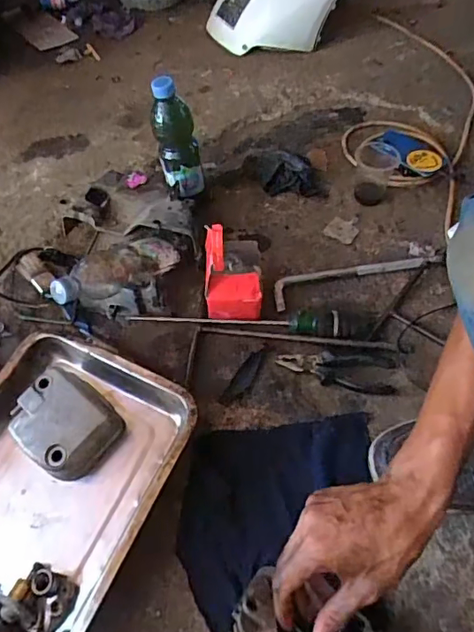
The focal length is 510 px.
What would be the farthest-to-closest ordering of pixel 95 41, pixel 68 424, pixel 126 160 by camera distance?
pixel 95 41 → pixel 126 160 → pixel 68 424

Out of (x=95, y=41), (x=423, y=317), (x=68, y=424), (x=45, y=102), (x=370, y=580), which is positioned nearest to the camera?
(x=370, y=580)

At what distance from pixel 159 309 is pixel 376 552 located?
17.45 inches

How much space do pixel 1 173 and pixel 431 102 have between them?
34.60 inches

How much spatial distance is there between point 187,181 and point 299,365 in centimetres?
35.2

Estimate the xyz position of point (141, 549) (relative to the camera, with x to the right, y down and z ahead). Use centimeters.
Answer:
(-11.0, 26.2, 60.4)

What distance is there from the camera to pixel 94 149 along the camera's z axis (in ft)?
3.16

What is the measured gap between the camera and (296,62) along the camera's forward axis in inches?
42.80

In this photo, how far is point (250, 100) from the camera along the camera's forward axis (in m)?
1.02

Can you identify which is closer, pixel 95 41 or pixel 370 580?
pixel 370 580

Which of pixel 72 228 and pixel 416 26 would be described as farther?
pixel 416 26

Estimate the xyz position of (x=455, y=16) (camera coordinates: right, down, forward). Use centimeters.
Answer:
(53.7, -73.6, 119.3)

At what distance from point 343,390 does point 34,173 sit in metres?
0.69

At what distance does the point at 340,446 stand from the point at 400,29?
1.04 metres

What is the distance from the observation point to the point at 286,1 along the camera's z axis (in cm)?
106.3

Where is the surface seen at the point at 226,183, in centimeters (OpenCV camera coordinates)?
(-1.9, -24.6, 91.5)

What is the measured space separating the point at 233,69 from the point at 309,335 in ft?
2.29

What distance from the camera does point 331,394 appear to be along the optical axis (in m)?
0.68

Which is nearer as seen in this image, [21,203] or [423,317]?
[423,317]

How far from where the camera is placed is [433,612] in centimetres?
56.1

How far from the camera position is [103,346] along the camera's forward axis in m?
0.71

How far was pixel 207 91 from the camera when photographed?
1.05 metres

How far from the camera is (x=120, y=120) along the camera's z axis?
1.01 m
